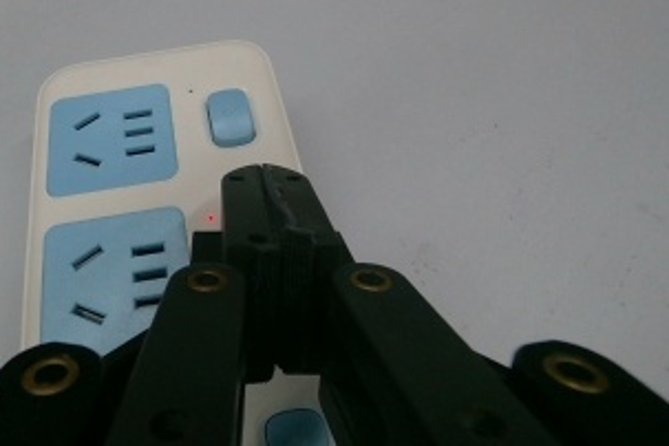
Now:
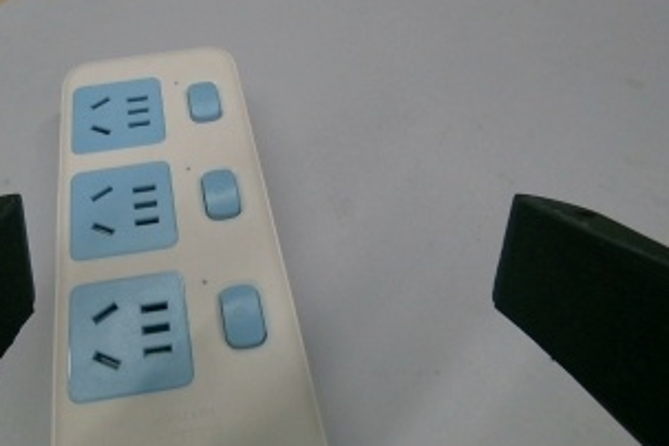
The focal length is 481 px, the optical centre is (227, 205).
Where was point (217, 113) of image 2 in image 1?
[249, 134]
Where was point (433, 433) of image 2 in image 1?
out of view
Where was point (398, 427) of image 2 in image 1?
out of view
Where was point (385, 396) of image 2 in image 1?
out of view
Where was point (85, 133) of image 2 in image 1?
[65, 165]
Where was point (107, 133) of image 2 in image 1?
[96, 165]
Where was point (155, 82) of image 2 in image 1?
[162, 91]
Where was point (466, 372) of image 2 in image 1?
out of view
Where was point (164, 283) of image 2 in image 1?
hidden
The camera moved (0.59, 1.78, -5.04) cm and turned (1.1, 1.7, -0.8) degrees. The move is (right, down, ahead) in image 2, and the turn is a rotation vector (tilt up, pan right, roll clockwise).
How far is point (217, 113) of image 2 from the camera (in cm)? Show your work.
Same point in image 1: (249, 134)
Lens distortion: small
Without the rotation = (249, 134) rotated by (-1.1, -1.7, 0.8) degrees = (236, 144)
Disparity in y = 144 − 113 = 31 px
Pixels from centre = 144 − 205 = -61 px
Depth = (focal length × move down − pixels from centre × move ahead) / disparity = (481 × 1.78 − (-61) × (-5.04)) / 31 = (856.18 − 307.44) / 31 = 548.74 / 31 = 17.7 cm
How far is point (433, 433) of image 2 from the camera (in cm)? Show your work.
Same point in image 1: out of view, so can't triangulate
Depth ≈ 14.6 cm
